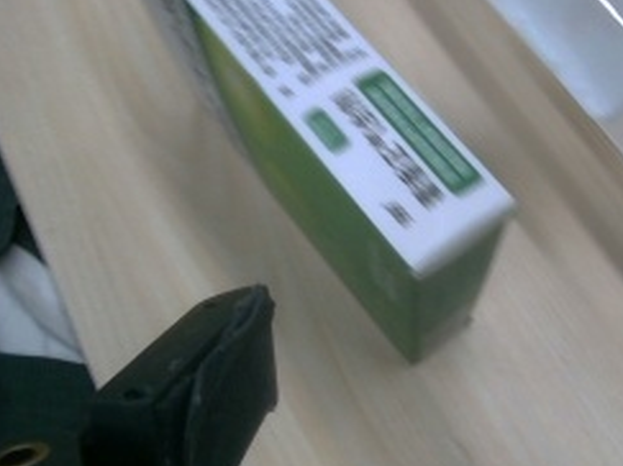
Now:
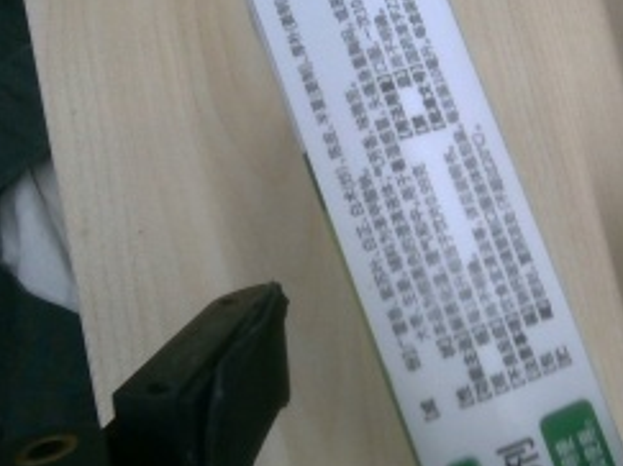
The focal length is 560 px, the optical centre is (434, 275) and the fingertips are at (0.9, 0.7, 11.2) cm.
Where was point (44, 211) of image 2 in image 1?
[13, 292]
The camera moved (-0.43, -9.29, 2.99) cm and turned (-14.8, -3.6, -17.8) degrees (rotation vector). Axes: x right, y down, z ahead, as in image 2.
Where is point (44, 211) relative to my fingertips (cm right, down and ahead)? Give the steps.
In image 1: (13, 292)
Lens distortion: small
With the camera's turn undone = (13, 292) rotated by (14.8, 3.6, 17.8) degrees = (81, 22)
Shift in y = 22 - 211 = -189 px
Pixels from centre = 22 - 275 = -253 px
Depth = (focal length * move down - pixels from centre * move ahead) / shift = (560 * (-9.29) - (-253) * 2.99) / (-189) = (-5202.4 - (-756.47)) / (-189) = -4445.93 / (-189) = 23.5 cm
Right of the camera ≈ -16.6 cm
Down from the camera ≈ -2.8 cm
Offset = (right, down, depth) - fingertips = (-16.6, -2.8, 23.5) - (0.9, 0.7, 11.2) = (-17.5, -3.5, 12.3) cm
Between the fingers? no
